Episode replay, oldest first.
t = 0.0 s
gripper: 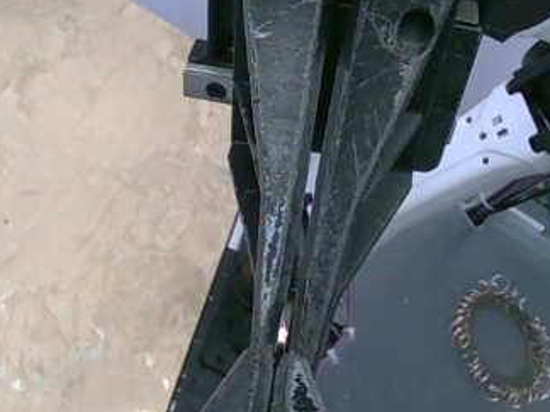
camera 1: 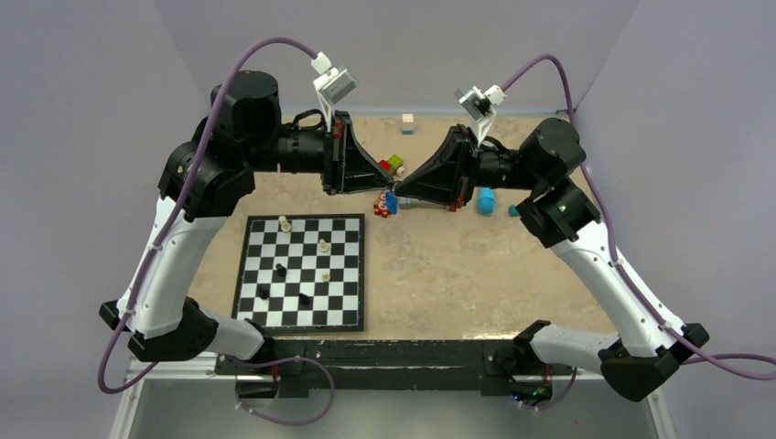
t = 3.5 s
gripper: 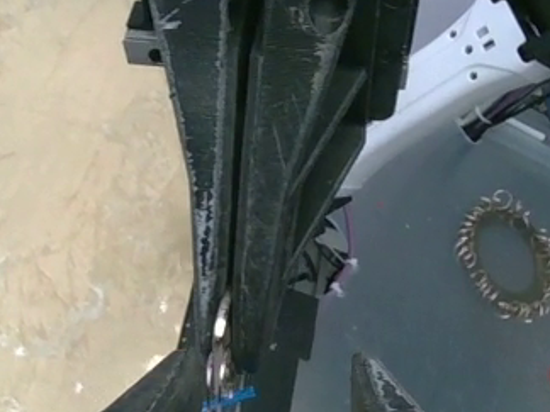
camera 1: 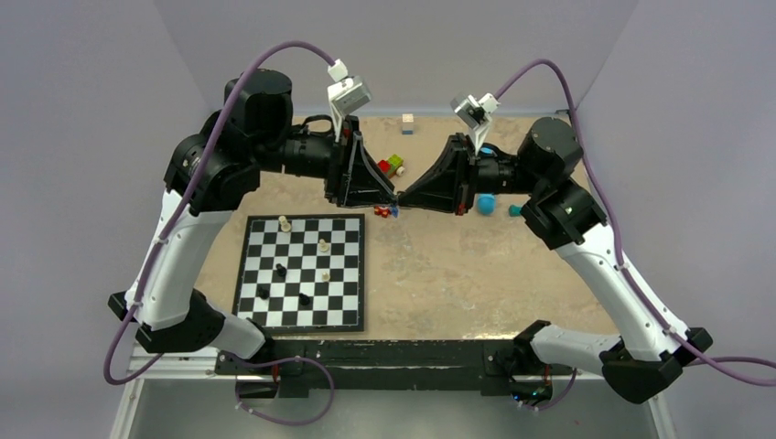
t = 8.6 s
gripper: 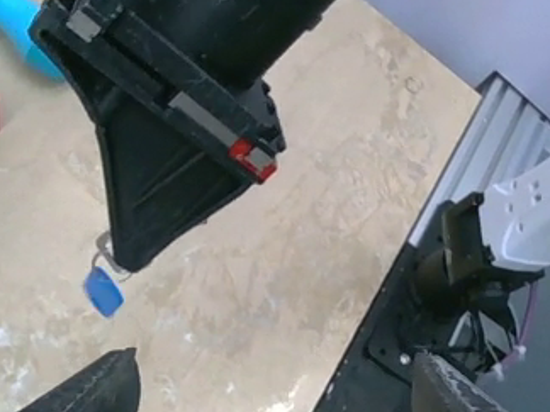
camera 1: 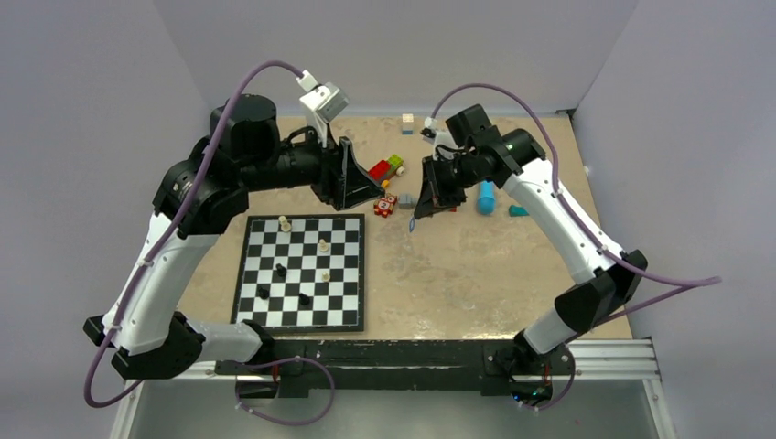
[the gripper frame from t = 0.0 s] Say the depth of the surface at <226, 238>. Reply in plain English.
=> About 75.4 cm.
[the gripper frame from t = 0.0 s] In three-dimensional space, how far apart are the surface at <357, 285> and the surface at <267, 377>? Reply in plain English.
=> Somewhere around 68.3 cm.
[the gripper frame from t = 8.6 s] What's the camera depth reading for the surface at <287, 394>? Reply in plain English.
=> Close to 61.4 cm.
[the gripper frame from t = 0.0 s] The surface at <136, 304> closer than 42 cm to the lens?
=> nope
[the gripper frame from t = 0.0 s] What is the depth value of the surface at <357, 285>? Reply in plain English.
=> 79.8 cm or so.
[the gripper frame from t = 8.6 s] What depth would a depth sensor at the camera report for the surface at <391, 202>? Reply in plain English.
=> Roughly 73.8 cm.
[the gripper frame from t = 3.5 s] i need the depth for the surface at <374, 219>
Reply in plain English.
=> Maybe 79.5 cm.
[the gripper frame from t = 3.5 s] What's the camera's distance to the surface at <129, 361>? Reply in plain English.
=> It's roughly 62.0 cm from the lens.
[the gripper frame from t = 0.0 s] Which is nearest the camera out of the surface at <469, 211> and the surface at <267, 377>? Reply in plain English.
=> That would be the surface at <267, 377>.
